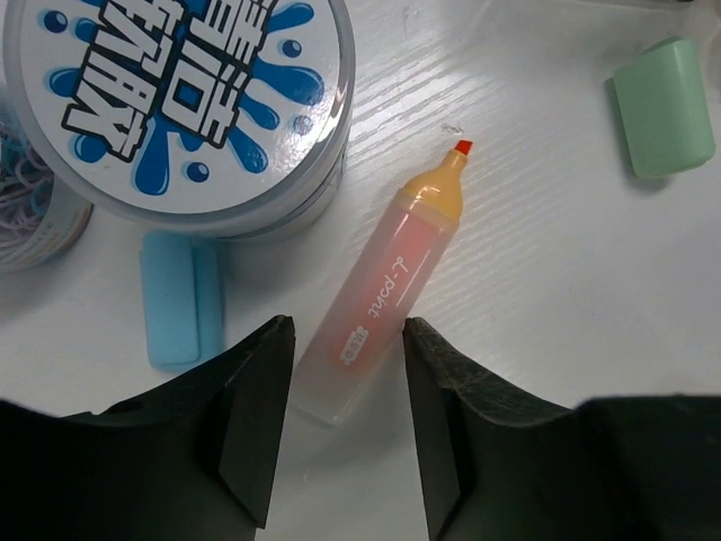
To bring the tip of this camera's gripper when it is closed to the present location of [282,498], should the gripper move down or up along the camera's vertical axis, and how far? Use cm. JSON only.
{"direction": "down", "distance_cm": 6.2}

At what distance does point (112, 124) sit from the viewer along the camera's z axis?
3.13 inches

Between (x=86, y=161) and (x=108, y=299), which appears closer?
(x=86, y=161)

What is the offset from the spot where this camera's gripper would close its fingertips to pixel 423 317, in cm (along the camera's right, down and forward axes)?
(2.7, -0.2, 0.6)

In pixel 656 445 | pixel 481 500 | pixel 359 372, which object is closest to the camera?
pixel 656 445

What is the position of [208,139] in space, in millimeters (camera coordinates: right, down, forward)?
(-29, -25, 81)

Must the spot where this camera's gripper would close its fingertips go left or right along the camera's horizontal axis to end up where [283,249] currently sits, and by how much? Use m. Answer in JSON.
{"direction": "left", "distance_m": 0.022}

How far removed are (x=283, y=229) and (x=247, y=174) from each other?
3.8 cm

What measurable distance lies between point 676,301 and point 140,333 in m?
0.193

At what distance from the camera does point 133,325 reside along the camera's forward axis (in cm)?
14.9

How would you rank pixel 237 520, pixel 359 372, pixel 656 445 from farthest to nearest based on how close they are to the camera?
pixel 359 372, pixel 237 520, pixel 656 445

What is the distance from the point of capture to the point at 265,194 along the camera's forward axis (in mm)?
83

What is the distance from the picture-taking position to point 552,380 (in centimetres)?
16.0

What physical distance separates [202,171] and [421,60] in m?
0.104

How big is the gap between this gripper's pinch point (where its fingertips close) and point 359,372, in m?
0.016

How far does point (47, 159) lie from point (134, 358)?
8.7cm

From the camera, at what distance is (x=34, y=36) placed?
0.255 feet

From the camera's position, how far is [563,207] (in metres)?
0.158

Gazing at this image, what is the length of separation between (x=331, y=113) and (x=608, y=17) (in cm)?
13.5

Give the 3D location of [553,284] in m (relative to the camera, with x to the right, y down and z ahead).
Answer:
(0.069, 0.003, 0.159)

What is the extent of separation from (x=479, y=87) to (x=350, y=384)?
0.112 meters

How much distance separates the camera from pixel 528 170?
0.157 metres

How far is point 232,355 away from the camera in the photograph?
0.106 m

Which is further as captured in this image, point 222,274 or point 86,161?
point 222,274

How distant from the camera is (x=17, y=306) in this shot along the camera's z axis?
0.146 meters

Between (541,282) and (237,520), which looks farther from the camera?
(541,282)

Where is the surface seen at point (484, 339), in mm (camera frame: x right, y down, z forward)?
(43, 22, 158)
